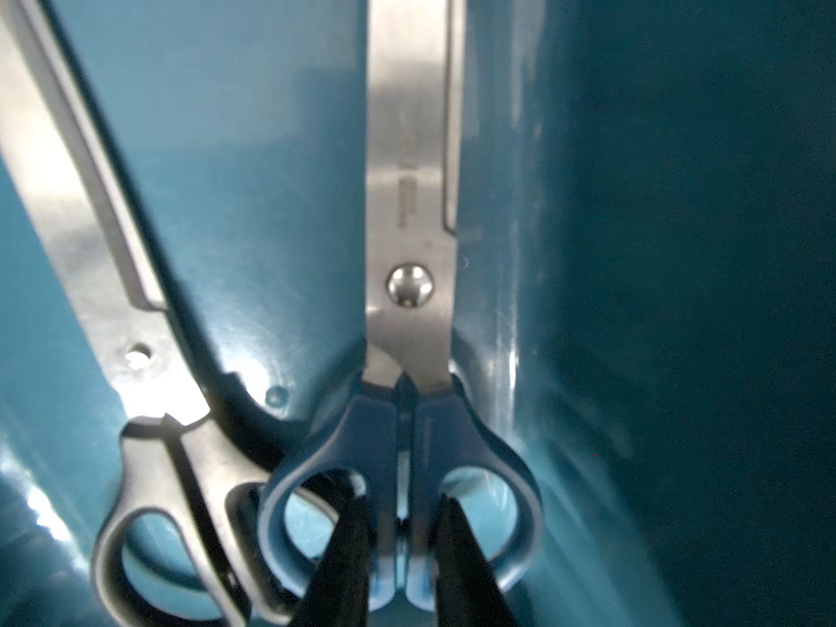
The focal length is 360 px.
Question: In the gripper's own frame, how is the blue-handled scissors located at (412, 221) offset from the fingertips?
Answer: 0.1cm to the right, 7.0cm up and 1.2cm forward

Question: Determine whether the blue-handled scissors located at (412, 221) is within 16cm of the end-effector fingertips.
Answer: yes

